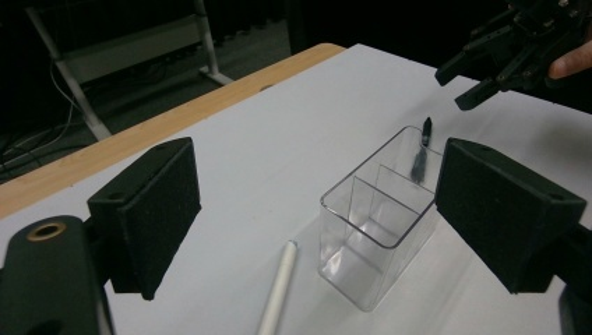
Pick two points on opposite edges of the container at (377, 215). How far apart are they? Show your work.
Real span ~ 15.2 cm
Edges: (327, 280), (428, 148)
Span in pixels = sqrt((428 - 327)**2 + (280 - 148)**2) = 166 px
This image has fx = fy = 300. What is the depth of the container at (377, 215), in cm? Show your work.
Distance = focal length * real span / span in pixels = 300 * 15.2 / 166 = 27.5 cm
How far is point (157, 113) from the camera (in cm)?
175.9
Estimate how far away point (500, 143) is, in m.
0.412
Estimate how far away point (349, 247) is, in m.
0.218
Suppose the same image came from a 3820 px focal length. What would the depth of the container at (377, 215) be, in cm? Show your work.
Distance = focal length * real span / span in pixels = 3820 * 15.2 / 166 = 349.8 cm
